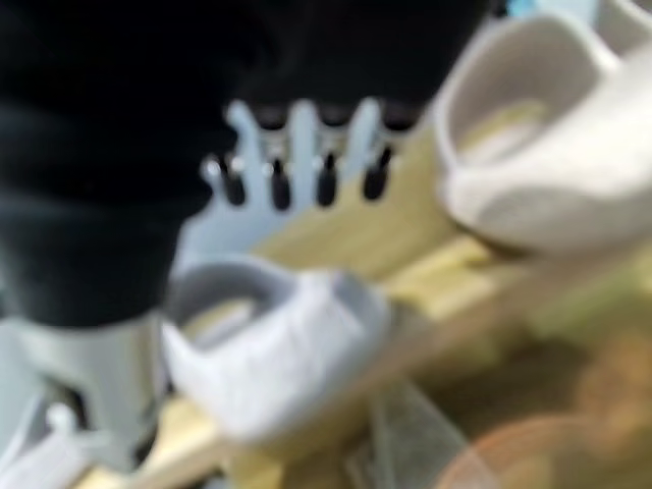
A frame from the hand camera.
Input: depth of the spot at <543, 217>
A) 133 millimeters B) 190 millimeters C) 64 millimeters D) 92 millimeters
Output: A) 133 millimeters
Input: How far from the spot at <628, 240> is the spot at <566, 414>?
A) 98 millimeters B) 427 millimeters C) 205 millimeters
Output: C) 205 millimeters
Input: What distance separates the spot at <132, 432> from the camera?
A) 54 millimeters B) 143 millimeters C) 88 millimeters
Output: C) 88 millimeters
